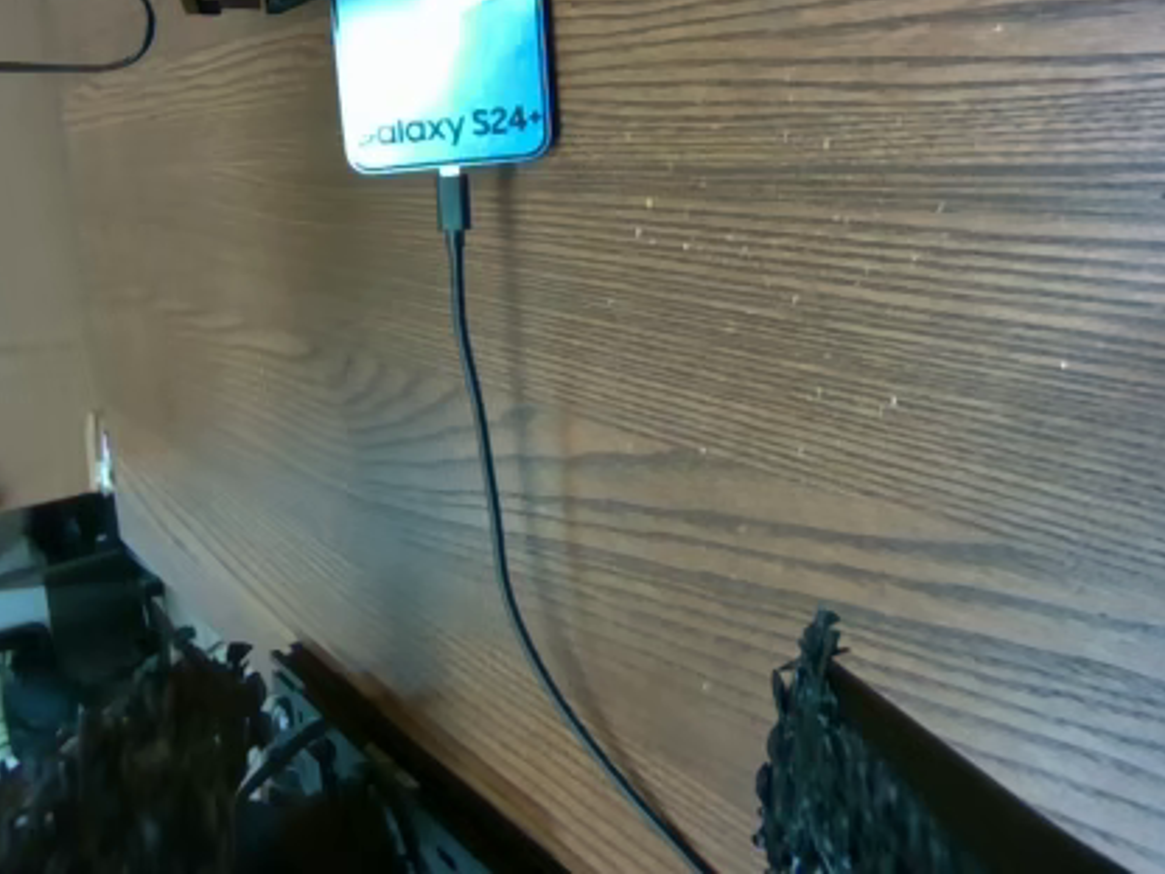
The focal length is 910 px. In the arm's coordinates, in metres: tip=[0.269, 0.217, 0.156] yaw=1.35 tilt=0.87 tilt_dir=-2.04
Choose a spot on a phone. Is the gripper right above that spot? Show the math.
Phone: pixel (443, 35)
Where the gripper would land: (1089, 408)
Gap right in the picture: about -0.221 m
Gap up in the picture: about 0.096 m
Picture right, in the arm's axes = (cos(yaw), sin(yaw)) = (cos(1.35), sin(1.35)) = (0.219, 0.976)
Picture up, in the arm's axes = (-sin(yaw), cos(yaw)) = (-0.976, 0.219)
Move = gap right * picture right + gap up * picture up = -0.221 * (0.219, 0.976) + 0.096 * (-0.976, 0.219) = (-0.142, -0.195) m
New position = tip + move = (0.269, 0.217) + (-0.142, -0.195) = (0.127, 0.022) m
Length of the move = sqrt((-0.142)^2 + (-0.195)^2) = 0.241 m
Lined up (within 0.02 m)? 0.241 >= 0.02, so no
